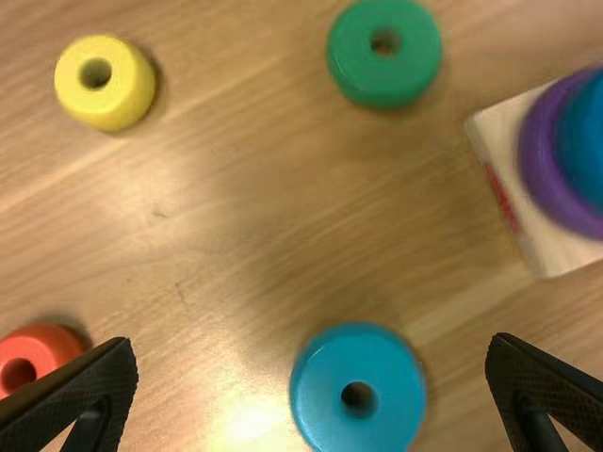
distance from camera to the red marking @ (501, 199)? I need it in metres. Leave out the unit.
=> 0.179
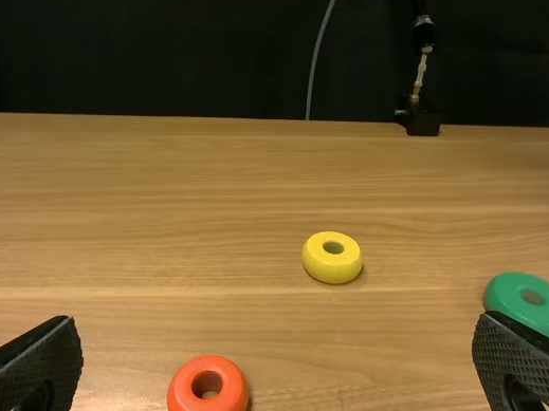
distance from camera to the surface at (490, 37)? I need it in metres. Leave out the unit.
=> 0.683
